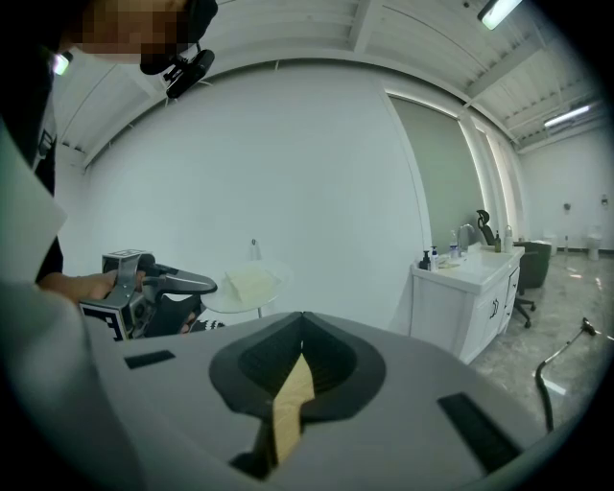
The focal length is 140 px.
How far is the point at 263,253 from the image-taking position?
824mm

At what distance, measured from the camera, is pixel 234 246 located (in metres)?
0.817

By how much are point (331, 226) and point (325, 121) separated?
2.476ft

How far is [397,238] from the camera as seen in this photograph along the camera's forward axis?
85.7 cm

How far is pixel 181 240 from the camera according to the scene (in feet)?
2.624

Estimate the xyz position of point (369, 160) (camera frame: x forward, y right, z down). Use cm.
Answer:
(85.0, 41.8, -53.7)

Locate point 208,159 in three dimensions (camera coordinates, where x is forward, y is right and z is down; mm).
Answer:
(808, -679, -562)

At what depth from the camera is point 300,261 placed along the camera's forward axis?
0.833m

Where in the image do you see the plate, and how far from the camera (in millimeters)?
(220,301), 175 millimeters

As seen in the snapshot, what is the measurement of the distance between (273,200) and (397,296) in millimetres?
1022

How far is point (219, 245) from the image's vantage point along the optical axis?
2.668ft

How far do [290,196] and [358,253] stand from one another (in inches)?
21.03

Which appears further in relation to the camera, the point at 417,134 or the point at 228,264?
the point at 417,134

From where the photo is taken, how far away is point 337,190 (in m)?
0.841

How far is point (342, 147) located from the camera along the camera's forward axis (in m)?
0.843

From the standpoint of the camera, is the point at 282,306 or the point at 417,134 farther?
the point at 417,134

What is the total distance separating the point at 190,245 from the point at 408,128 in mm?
2079
